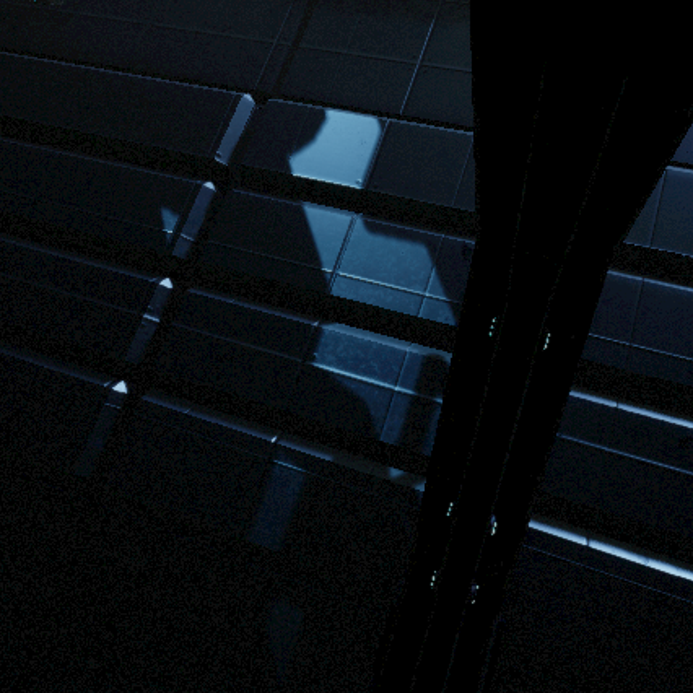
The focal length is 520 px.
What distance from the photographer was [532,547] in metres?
3.30

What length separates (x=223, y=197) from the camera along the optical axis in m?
4.86

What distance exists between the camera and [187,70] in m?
5.36

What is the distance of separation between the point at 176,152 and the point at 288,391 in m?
2.51

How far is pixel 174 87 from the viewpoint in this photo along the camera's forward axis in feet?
16.6

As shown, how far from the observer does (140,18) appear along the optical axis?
18.7ft

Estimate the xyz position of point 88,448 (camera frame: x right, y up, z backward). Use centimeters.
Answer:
(-196, -78, -432)

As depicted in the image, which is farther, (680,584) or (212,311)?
(212,311)

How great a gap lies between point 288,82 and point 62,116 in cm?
220

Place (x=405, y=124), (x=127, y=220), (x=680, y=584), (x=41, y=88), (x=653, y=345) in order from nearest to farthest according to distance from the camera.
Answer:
(x=680, y=584) < (x=653, y=345) < (x=405, y=124) < (x=127, y=220) < (x=41, y=88)

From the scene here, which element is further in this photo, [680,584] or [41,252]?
[41,252]

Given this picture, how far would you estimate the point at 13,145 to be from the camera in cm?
534

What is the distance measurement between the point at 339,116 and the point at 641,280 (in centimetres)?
285

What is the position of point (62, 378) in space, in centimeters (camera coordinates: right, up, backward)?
(-226, -25, -452)

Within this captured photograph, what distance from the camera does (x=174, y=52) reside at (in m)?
5.47

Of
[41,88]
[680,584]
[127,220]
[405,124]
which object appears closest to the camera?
[680,584]

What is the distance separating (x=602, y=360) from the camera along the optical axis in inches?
136

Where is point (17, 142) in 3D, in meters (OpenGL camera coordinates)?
(-3.14, 1.98, -5.38)

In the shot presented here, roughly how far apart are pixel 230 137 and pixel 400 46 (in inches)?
71.9

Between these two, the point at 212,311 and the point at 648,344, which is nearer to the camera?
the point at 648,344

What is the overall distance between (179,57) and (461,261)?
3.76 m

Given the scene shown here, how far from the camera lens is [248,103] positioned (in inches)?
191

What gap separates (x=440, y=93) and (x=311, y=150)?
1.30 meters
